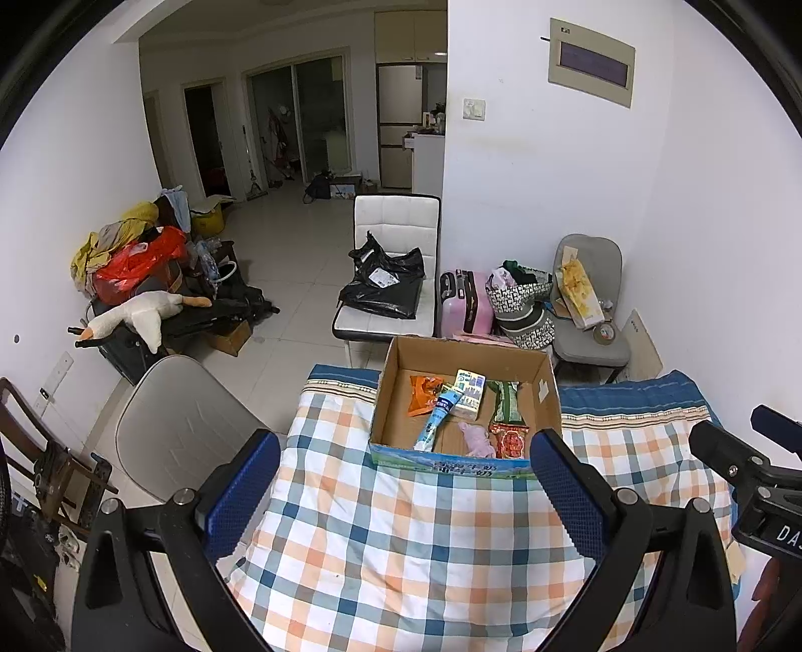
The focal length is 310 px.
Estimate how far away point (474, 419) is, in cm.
62.0
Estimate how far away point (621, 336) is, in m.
1.219
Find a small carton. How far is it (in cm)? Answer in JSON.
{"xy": [469, 393], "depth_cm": 61.9}
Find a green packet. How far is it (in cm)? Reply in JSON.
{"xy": [507, 400], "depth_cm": 59.7}
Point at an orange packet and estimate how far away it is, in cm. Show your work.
Location: (424, 393)
Edges: (424, 415), (427, 376)
Span in pixels = √((427 - 424)² + (415 - 376)²) = 39 px
Physical span ≈ 8.0 cm
Depth = focal length · physical span / span in pixels = 310 · 8.0 / 39 = 63.6 cm
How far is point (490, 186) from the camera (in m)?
1.186
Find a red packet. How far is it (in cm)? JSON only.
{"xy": [511, 442], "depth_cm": 55.1}
